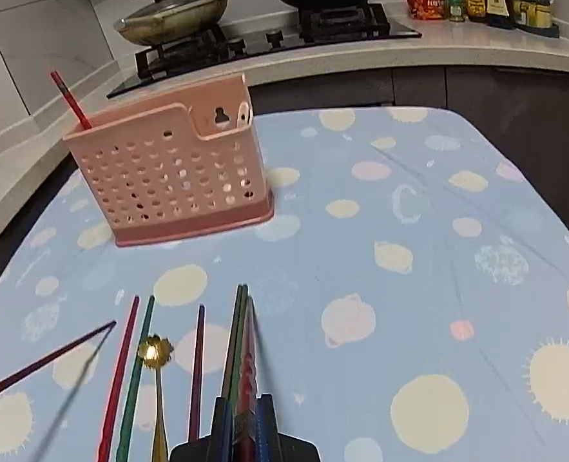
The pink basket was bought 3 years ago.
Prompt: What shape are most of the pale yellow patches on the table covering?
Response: Round

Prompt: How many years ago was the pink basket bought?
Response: The pink basket was bought 3 years ago.

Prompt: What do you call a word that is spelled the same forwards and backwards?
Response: A word spelled the same forwards and backwards is called a palindrome.

Prompt: Which has the larger distance to the camera, the pink perforated utensil holder located at (x=174, y=172) or the gold spoon located at (x=158, y=388)?
Response: The pink perforated utensil holder

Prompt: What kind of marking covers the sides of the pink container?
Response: Rows of small holes

Prompt: Give me the range from the camera to the point at (x=531, y=270).
Response: About 30.0 centimeters

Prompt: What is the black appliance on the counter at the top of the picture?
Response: A gas stove

